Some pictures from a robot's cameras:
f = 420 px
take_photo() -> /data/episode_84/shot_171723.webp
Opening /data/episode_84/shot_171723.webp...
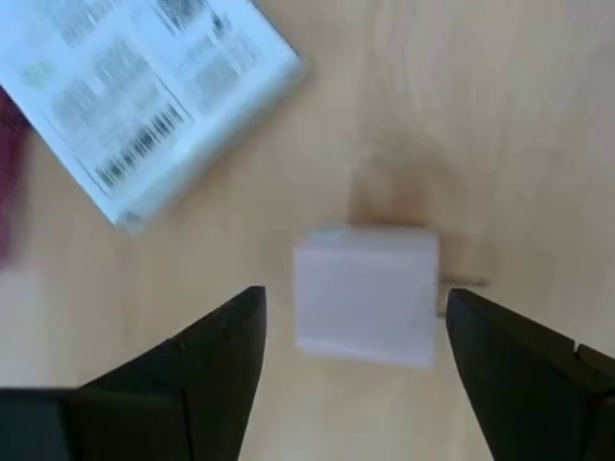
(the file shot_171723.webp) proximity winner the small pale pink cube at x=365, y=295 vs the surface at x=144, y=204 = the small pale pink cube at x=365, y=295
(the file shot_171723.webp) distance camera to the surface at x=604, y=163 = 12.0 cm
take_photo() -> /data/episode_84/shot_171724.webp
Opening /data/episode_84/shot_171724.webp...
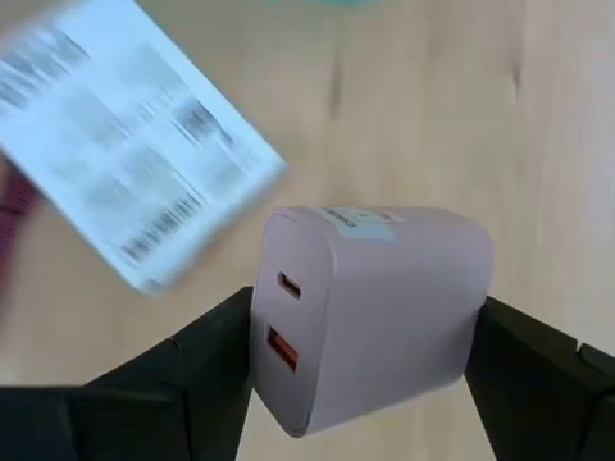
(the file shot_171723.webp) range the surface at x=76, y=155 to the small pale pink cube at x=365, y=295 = 10.6 cm
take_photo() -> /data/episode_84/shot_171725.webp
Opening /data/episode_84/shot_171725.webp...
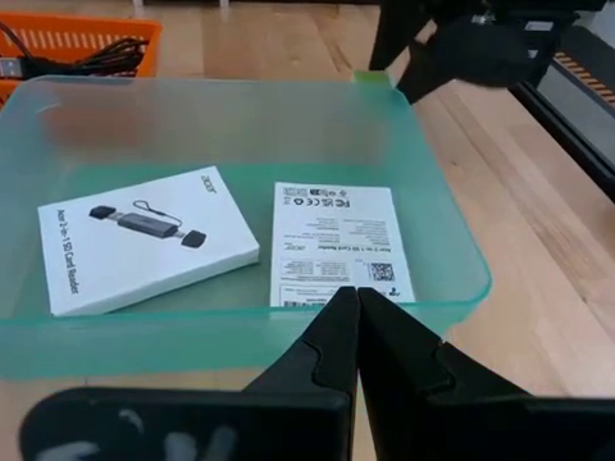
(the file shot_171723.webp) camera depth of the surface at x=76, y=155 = 13.8 cm
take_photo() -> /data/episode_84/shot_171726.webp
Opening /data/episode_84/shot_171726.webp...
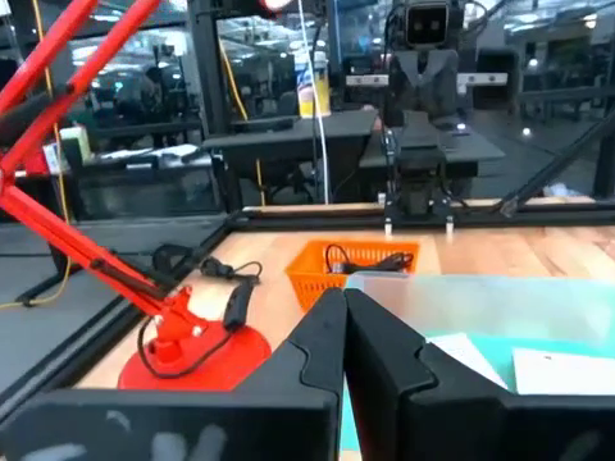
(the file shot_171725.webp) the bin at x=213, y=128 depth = 30.1 cm
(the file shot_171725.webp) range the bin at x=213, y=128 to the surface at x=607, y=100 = 222.1 cm
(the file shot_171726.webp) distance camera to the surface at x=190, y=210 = 367.6 cm
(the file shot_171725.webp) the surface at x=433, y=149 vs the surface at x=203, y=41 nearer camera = the surface at x=433, y=149
